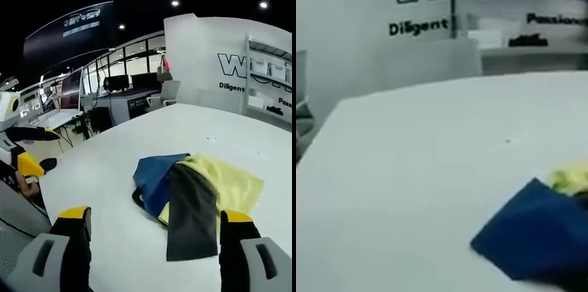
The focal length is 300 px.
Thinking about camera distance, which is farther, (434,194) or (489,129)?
(489,129)

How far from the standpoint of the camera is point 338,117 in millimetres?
927

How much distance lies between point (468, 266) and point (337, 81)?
2.608 metres

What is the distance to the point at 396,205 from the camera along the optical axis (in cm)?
45.0

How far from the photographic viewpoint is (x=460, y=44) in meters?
1.242

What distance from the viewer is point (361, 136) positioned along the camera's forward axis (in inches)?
28.73

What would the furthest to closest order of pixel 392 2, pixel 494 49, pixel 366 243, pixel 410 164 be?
pixel 392 2 → pixel 494 49 → pixel 410 164 → pixel 366 243

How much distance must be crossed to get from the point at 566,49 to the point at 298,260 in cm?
235.0

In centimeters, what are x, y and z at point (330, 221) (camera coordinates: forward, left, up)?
(44.1, 18.3, -10.8)

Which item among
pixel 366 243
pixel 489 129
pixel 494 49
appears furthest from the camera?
pixel 494 49

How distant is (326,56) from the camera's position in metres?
2.487

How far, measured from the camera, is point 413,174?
52.6 centimetres

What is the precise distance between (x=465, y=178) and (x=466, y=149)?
108 mm

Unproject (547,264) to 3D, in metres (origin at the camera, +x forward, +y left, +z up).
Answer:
(0.275, -0.106, -0.122)

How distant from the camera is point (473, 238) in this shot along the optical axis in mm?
362

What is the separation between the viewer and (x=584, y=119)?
2.175ft

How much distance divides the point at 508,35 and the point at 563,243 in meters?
2.302

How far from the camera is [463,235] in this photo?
14.56 inches

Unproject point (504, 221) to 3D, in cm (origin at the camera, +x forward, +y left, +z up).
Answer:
(34.1, -7.3, -8.9)

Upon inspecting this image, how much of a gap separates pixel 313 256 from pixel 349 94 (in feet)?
8.155

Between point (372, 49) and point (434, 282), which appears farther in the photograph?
point (372, 49)

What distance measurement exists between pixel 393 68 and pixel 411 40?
1.517 metres

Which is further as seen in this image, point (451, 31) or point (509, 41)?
point (451, 31)
